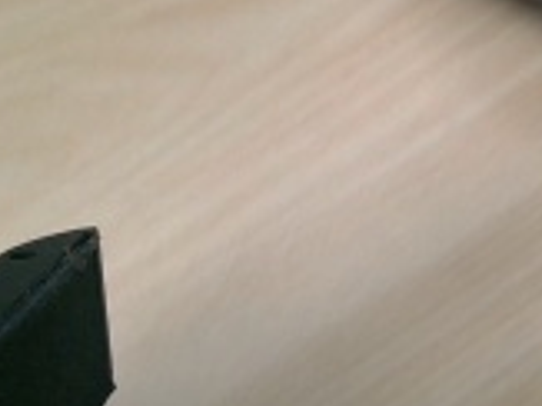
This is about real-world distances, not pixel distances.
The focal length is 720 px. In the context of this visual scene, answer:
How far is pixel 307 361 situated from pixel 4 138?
3.50 inches

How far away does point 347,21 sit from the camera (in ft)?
0.593

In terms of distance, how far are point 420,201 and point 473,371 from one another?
1.51 inches

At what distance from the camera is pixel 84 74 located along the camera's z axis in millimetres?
181

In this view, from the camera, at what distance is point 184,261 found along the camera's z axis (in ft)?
0.503

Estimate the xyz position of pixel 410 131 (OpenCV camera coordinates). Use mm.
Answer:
(32, -16, 163)

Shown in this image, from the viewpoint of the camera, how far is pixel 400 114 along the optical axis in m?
0.165

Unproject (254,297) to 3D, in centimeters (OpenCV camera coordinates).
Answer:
(-0.3, 1.9, 14.7)

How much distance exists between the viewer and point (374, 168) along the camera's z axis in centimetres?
15.9

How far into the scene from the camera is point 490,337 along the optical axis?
13.7 cm

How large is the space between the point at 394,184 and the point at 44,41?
0.095 m

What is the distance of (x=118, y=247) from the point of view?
0.515 feet

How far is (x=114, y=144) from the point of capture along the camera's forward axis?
170mm

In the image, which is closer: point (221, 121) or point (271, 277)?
point (271, 277)

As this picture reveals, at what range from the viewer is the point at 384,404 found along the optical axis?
13.4 cm

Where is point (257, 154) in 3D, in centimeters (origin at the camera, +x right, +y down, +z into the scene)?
(-0.3, -1.1, 16.4)

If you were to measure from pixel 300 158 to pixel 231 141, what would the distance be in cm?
1.7

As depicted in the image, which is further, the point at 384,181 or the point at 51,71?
the point at 51,71

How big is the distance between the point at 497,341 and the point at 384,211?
3.6 cm

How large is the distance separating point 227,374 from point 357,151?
0.057 m
